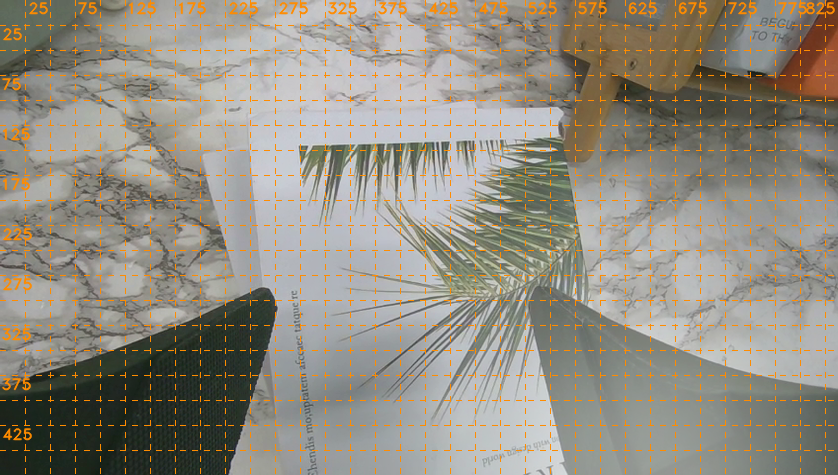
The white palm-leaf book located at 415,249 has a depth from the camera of 21.8cm.
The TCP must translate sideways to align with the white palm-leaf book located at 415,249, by 0.4cm right.
